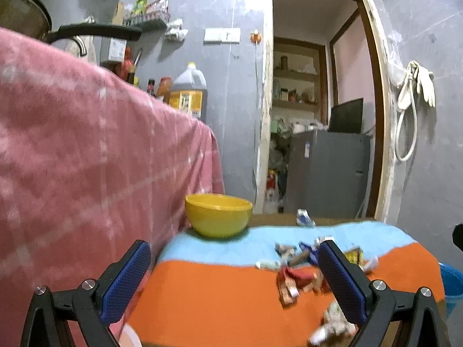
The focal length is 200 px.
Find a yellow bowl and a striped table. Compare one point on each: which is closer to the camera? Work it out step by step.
Yellow bowl: at (218, 214), depth ≈ 34.1 cm
Striped table: at (218, 303), depth ≈ 19.7 cm
Compare the depths: 19.7 < 34.1
Answer: striped table
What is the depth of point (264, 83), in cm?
80.0
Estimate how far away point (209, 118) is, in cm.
82.8
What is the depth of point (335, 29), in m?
1.440
